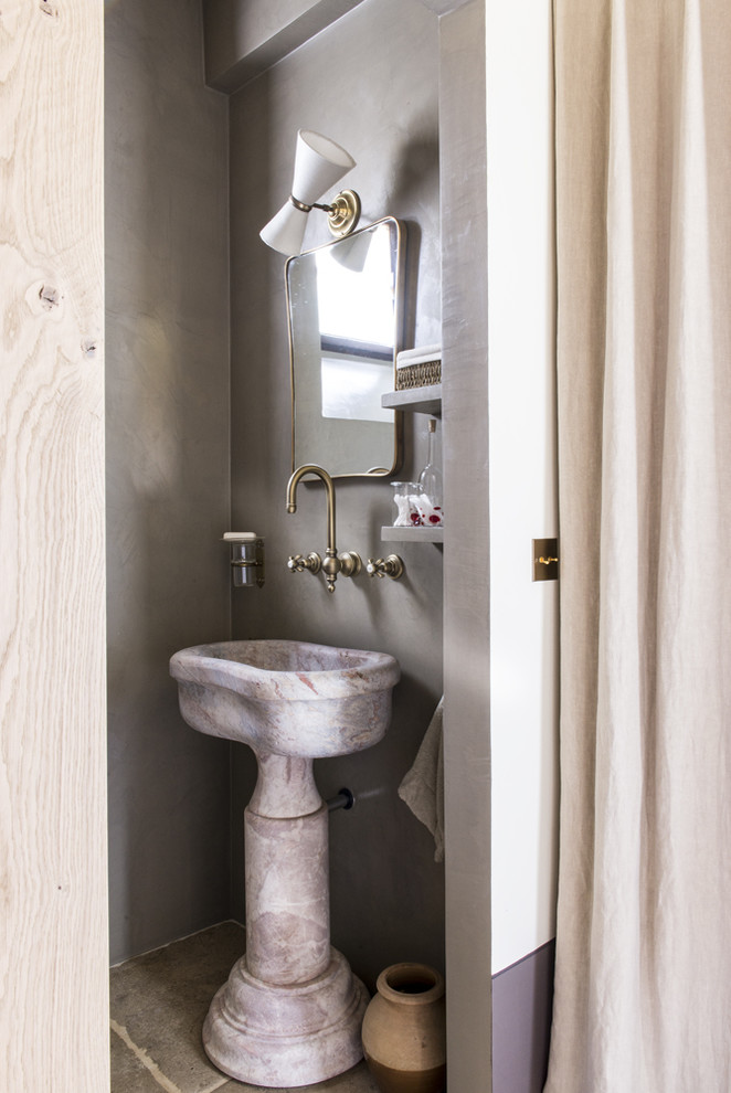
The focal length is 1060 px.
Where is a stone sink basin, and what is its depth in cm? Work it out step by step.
Pixel: (287, 696)
Edge pixels: (179, 685), (389, 704)
Span in the image = √((389 − 179)² + (704 − 685)²) = 211 px
Physical span ≈ 41.8 cm
Distance from the camera = focal length × physical span / span in the image = 1060 × 41.8 / 211 = 210.0 cm
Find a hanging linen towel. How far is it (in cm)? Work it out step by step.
Pixel: (427, 782)
Edge pixels: (434, 859), (443, 696)
Span in the image = √((443 − 434)² + (859 − 696)²) = 163 px
Physical span ≈ 32.0 cm
Distance from the camera = focal length × physical span / span in the image = 1060 × 32.0 / 163 = 208.1 cm
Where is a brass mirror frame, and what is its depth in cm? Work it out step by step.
Pixel: (396, 340)
Edge pixels: (357, 477), (366, 225)
Span in the image = √((366 − 357)² + (477 − 225)²) = 252 px
Physical span ≈ 54.6 cm
Distance from the camera = focal length × physical span / span in the image = 1060 × 54.6 / 252 = 229.7 cm
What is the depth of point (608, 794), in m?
1.738
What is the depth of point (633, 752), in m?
1.742
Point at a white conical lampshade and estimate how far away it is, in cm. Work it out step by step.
Pixel: (306, 188)
Edge pixels: (276, 250), (329, 139)
Span in the image = √((329 − 276)² + (250 − 139)²) = 123 px
Physical span ≈ 26.7 cm
Distance from the camera = focal length × physical span / span in the image = 1060 × 26.7 / 123 = 230.1 cm
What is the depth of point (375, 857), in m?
2.409
